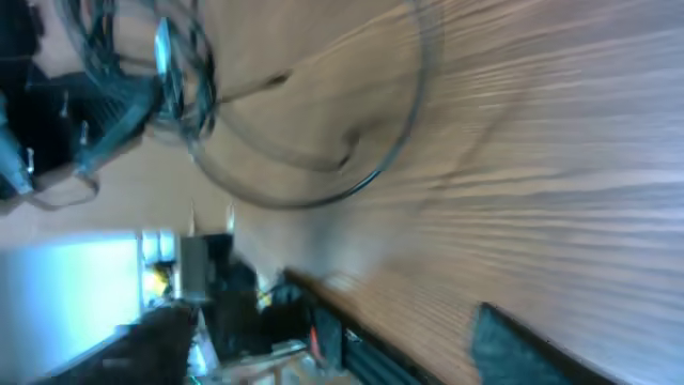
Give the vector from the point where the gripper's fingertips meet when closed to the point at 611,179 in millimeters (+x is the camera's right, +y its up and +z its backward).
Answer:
(161, 42, -107)

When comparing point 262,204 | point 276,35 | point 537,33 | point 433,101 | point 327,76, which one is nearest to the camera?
point 537,33

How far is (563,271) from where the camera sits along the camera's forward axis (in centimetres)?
22.8

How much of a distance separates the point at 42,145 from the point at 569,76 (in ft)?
1.161

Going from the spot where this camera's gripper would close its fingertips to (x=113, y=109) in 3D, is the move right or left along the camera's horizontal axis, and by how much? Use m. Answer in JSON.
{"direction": "left", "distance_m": 0.153}

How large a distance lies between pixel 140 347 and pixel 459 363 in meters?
0.308

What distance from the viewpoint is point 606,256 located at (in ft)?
0.677

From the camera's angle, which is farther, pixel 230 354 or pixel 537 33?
pixel 230 354

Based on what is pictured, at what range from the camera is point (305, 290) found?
530mm

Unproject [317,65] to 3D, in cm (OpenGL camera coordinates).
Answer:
(-3.2, 18.7, -51.9)

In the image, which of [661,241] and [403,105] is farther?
[403,105]

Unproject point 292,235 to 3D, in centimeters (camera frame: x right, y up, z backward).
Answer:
(-8.5, -8.2, -63.2)

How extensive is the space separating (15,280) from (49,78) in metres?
3.238

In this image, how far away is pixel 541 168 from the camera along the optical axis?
0.238 meters

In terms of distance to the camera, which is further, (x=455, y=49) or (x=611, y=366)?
(x=455, y=49)

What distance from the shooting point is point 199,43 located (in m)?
0.204

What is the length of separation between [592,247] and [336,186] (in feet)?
1.049

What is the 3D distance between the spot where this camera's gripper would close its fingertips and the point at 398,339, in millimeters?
322

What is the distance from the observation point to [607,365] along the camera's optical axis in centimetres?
20.8

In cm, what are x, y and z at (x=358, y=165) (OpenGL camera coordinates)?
(2.4, 3.2, -43.4)

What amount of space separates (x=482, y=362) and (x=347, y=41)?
0.427 metres

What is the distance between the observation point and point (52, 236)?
83.3 cm

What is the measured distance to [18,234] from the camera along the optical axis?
79.8 centimetres

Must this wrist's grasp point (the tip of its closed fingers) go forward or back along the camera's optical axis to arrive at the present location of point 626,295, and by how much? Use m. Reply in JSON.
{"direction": "forward", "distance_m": 0.103}

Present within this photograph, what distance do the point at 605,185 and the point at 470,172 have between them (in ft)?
0.320

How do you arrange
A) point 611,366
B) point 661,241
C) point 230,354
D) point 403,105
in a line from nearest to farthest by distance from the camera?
point 661,241
point 611,366
point 403,105
point 230,354

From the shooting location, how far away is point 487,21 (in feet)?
0.882
